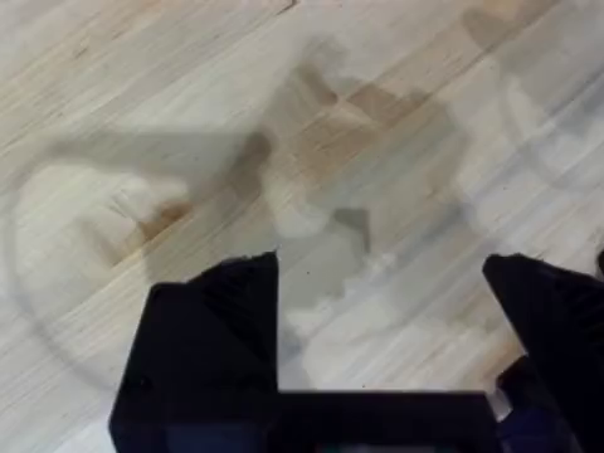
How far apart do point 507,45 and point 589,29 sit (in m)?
0.099

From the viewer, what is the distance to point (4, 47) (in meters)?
0.329

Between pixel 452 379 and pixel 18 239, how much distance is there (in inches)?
16.12

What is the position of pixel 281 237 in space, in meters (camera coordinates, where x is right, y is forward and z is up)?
(-0.018, 0.400, -0.009)

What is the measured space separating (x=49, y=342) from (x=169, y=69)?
0.776 feet

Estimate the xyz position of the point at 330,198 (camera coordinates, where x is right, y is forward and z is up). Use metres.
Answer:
(0.025, 0.411, 0.025)

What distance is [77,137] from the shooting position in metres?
0.347

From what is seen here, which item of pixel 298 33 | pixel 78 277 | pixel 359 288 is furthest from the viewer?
pixel 359 288

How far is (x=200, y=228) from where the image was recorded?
37.9cm

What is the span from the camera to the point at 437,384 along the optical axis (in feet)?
1.493

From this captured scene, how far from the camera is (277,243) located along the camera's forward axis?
39.9 cm

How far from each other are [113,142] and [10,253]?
115mm

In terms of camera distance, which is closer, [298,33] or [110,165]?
[110,165]

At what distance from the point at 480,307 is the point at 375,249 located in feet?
0.423

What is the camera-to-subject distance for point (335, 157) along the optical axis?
1.347ft

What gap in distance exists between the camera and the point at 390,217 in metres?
0.430

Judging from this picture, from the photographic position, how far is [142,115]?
0.361 m

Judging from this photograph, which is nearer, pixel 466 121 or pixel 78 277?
pixel 78 277

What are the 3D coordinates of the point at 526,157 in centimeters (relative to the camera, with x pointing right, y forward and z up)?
(22.3, 46.9, 6.8)

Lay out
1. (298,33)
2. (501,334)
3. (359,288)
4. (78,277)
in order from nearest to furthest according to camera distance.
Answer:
(78,277), (298,33), (359,288), (501,334)

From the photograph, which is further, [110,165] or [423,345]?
[423,345]

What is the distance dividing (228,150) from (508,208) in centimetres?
28.4

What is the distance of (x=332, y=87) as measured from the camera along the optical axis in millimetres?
406
